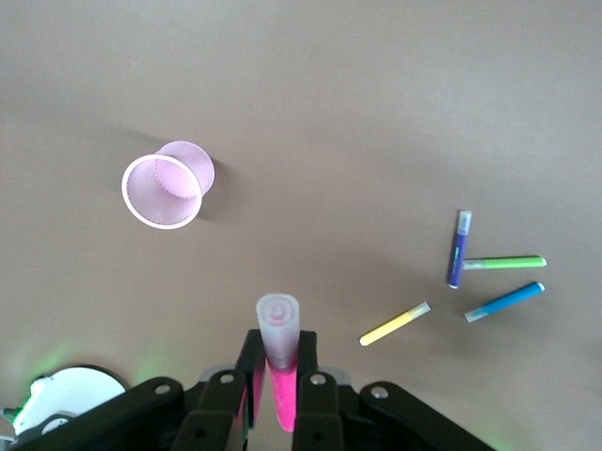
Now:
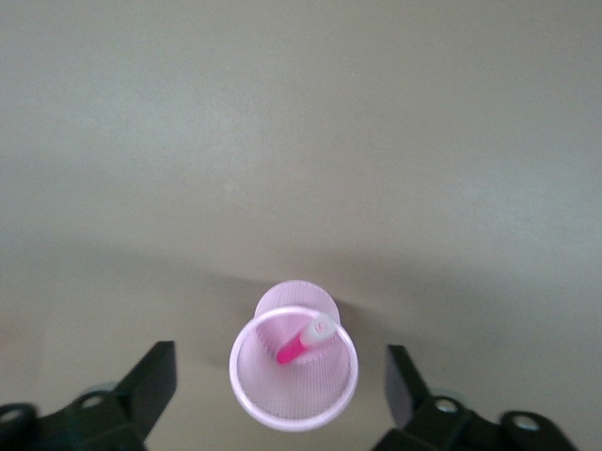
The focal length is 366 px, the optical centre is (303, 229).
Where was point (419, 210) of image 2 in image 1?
[275, 100]
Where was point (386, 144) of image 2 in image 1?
[253, 44]
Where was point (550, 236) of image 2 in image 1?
[366, 131]
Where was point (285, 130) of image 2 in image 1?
[176, 22]
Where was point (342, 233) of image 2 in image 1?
[218, 110]
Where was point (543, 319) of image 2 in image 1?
[353, 188]
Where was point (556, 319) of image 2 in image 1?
[362, 189]
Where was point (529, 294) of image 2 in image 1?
[346, 169]
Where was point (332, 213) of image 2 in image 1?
[211, 94]
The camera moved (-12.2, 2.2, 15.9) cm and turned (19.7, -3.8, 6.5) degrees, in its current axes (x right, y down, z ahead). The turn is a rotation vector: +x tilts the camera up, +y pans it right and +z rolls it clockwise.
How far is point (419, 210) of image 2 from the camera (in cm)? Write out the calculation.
Same point in image 1: (275, 100)
Lens distortion: small
Without the rotation = (275, 100) rotated by (-19.7, 3.8, -6.5) degrees = (294, 233)
Disparity in x = 294 - 419 = -125 px
Pixels from centre = 294 - 303 = -9 px
Depth = (focal length * move right - pixels from centre * move ahead) / disparity = (366 * (-12.2) - (-9) * 15.9) / (-125) = (-4465.2 - (-143.1)) / (-125) = -4322.1 / (-125) = 34.6 cm
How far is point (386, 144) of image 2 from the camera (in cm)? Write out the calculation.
Same point in image 1: (253, 44)
Lens distortion: small
Without the rotation = (253, 44) rotated by (-19.7, 3.8, -6.5) degrees = (270, 189)
Disparity in x = 270 - 386 = -116 px
Pixels from centre = 270 - 303 = -33 px
Depth = (focal length * move right - pixels from centre * move ahead) / disparity = (366 * (-12.2) - (-33) * 15.9) / (-116) = (-4465.2 - (-524.7)) / (-116) = -3940.5 / (-116) = 34.0 cm
